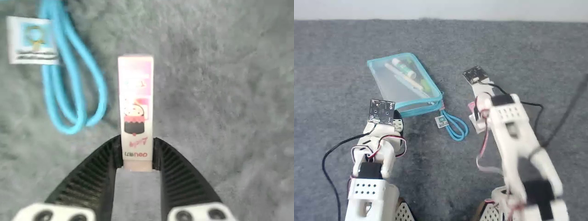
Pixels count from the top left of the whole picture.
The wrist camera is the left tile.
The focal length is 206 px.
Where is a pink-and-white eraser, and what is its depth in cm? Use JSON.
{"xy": [136, 106], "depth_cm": 11.1}
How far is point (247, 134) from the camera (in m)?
0.173
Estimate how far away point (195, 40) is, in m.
0.152
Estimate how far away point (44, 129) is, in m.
0.167
